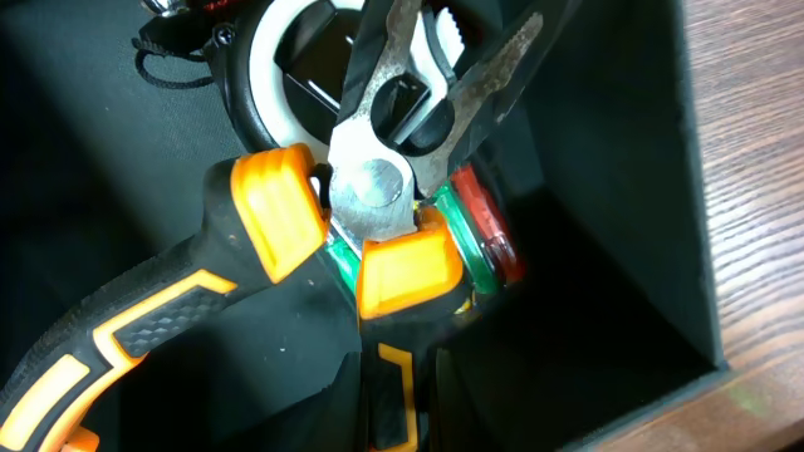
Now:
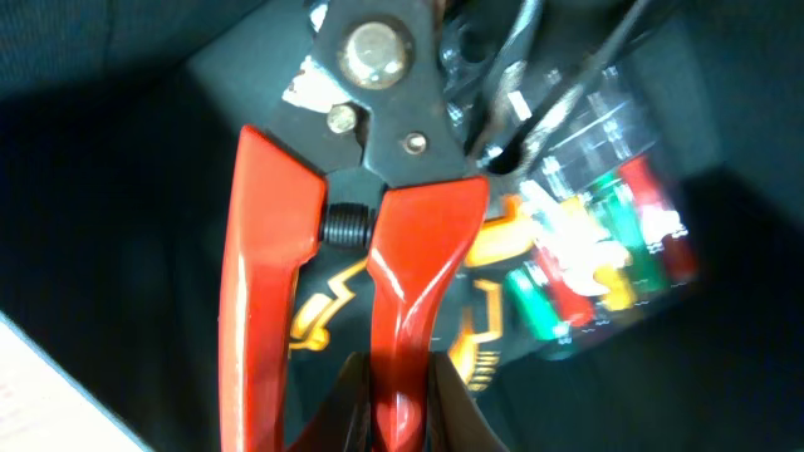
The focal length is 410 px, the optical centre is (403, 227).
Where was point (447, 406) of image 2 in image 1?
on the gripper
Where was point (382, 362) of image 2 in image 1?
moved
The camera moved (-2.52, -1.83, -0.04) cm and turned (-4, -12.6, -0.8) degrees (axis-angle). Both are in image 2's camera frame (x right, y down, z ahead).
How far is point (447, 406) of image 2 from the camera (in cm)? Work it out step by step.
In image 1: it moves with the camera, so can't triangulate
Depth ≈ 6.6 cm
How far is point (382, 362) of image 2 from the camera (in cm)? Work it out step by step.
In image 1: it moved, so can't triangulate
Depth ≈ 8.0 cm
